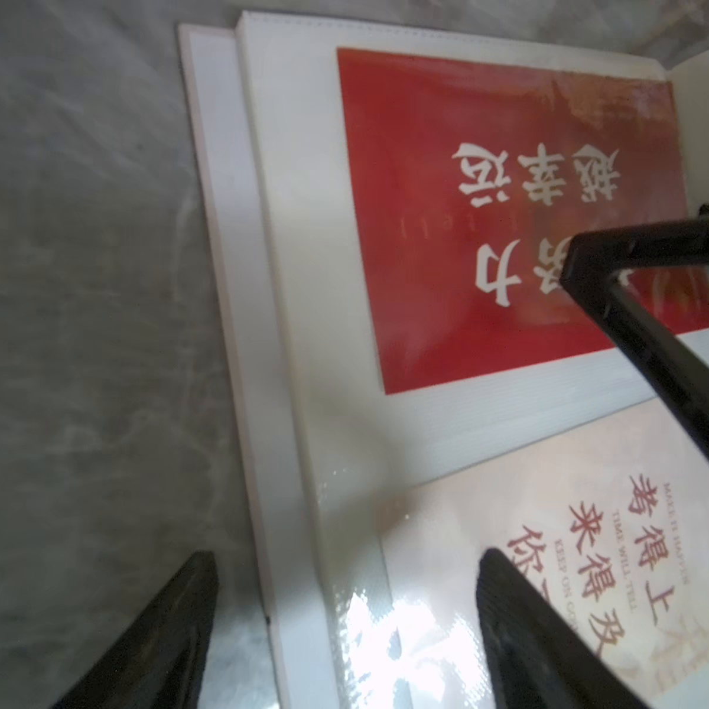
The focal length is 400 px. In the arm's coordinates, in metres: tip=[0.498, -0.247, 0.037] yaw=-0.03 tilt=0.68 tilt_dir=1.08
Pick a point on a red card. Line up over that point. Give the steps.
Red card: pixel (499, 161)
Spot straight below the gripper: (327, 553)
Error right in the picture ≈ 0.057 m
Error up in the picture ≈ 0.114 m
Picture right, in the arm's axes = (cos(yaw), sin(yaw)) = (cos(-0.03), sin(-0.03)) = (1.000, -0.030)
Picture up, in the arm's axes = (-sin(yaw), cos(yaw)) = (0.030, 1.000)
Move = error right · picture right + error up · picture up = 0.057 · (1.000, -0.030) + 0.114 · (0.030, 1.000) = (0.060, 0.112) m
Goal = tip + move = (0.498, -0.247) + (0.060, 0.112) = (0.558, -0.135) m
Length of the move = √(0.060² + 0.112²) = 0.127 m
Already lined up (within 0.02 m)? 0.127 ≥ 0.02, so no
